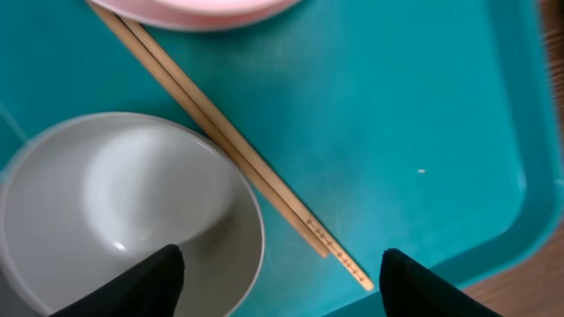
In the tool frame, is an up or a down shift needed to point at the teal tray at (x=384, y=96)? Up.
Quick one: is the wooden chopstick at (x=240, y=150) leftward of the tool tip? yes
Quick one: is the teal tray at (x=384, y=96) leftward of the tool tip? no
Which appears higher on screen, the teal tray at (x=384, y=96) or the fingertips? The teal tray at (x=384, y=96).
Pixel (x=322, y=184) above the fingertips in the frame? Yes.
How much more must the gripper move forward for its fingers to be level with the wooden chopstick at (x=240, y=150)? Approximately 8.7 cm.
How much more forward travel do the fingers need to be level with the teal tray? Roughly 10.5 cm.
